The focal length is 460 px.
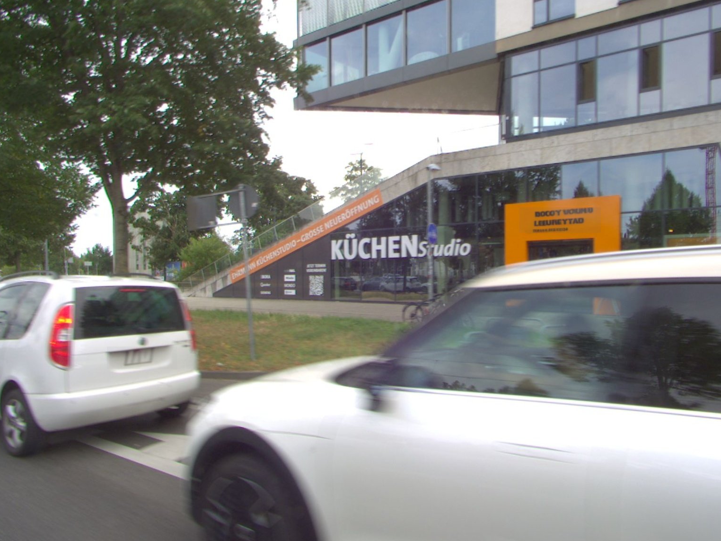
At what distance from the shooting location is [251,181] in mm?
10216

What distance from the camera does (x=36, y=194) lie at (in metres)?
15.6

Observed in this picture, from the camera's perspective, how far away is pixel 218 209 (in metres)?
8.46

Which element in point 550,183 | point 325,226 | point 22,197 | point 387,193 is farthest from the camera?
point 550,183

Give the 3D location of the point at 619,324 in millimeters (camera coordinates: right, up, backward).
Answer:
(923, -185, -1602)

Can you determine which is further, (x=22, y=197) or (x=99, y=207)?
(x=99, y=207)

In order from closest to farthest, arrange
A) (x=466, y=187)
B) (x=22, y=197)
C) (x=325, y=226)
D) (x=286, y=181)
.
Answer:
(x=286, y=181), (x=22, y=197), (x=325, y=226), (x=466, y=187)

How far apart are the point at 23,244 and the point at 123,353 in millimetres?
47657

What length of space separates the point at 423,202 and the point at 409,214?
4.69ft

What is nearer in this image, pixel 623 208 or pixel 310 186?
pixel 310 186

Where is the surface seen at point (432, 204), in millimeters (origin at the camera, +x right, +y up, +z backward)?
(5364, 4689, -34114)

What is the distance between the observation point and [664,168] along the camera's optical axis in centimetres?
1524

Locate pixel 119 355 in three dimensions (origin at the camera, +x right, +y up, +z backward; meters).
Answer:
(-2.29, -0.78, -4.53)

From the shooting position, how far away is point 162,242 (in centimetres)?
7007

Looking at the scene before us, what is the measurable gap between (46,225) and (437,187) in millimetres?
21567

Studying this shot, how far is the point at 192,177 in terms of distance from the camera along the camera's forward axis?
11.6 metres

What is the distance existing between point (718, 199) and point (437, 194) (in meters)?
17.0

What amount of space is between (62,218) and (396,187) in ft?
42.5

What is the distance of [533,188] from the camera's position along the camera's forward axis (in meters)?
29.5

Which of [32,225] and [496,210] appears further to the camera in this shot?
[496,210]

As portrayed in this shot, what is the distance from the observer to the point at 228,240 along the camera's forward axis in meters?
62.5

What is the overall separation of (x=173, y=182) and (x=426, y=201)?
80.6 ft

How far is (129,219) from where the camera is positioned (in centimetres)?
1015
